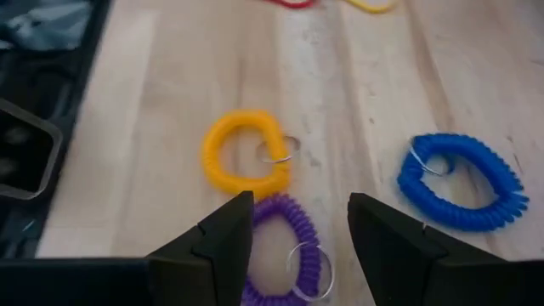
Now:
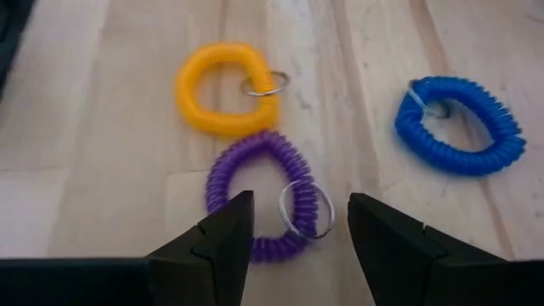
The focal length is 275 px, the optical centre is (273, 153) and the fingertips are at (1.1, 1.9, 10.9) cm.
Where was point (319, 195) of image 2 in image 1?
[323, 257]
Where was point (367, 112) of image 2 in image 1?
[373, 167]
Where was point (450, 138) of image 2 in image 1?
[453, 192]
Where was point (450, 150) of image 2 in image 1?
[451, 206]
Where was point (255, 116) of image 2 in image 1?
[269, 181]
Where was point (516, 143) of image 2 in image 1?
[517, 200]
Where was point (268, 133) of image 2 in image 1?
[279, 196]
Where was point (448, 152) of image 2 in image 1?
[449, 208]
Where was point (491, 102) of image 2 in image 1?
[493, 158]
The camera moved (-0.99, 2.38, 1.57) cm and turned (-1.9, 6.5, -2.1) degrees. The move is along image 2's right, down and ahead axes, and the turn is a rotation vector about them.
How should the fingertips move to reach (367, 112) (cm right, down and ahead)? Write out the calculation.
Match in image 1: (373, 167)
Lens distortion: small
With the camera's turn undone = (373, 167) rotated by (1.9, -6.5, 2.1) degrees = (338, 161)
Parallax in y = 161 - 112 = 49 px
Pixels from centre = 161 - 153 = 8 px
Depth = (focal length * move down - pixels from centre * move ahead) / parallax = (275 * 2.38 - 8 * 1.57) / 49 = (654.5 - 12.56) / 49 = 641.94 / 49 = 13.1 cm
Right of the camera = (x - centre x) * depth / focal length = (367 - 273) * 13.1 / 275 = 4.5 cm
Down from the camera = (y - centre y) * depth / focal length = (112 - 153) * 13.1 / 275 = -2.0 cm
Offset = (right, down, depth) - fingertips = (4.5, -2.0, 13.1) - (1.1, 1.9, 10.9) = (3.4, -3.9, 2.2) cm
Would closing now pinch that exact spot? no
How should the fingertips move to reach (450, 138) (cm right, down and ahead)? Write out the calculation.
Match in image 1: (453, 192)
Lens distortion: small
With the camera's turn undone = (453, 192) rotated by (1.9, -6.5, 2.1) degrees = (409, 186)
Parallax in y = 186 - 138 = 48 px
Pixels from centre = 186 - 153 = 33 px
Depth = (focal length * move down - pixels from centre * move ahead) / parallax = (275 * 2.38 - 33 * 1.57) / 48 = (654.5 - 51.81) / 48 = 602.69 / 48 = 12.6 cm
Right of the camera = (x - centre x) * depth / focal length = (450 - 273) * 12.6 / 275 = 8.1 cm
Down from the camera = (y - centre y) * depth / focal length = (138 - 153) * 12.6 / 275 = -0.7 cm
Offset = (right, down, depth) - fingertips = (8.1, -0.7, 12.6) - (1.1, 1.9, 10.9) = (7.0, -2.6, 1.7) cm
Would closing now pinch that exact spot? no
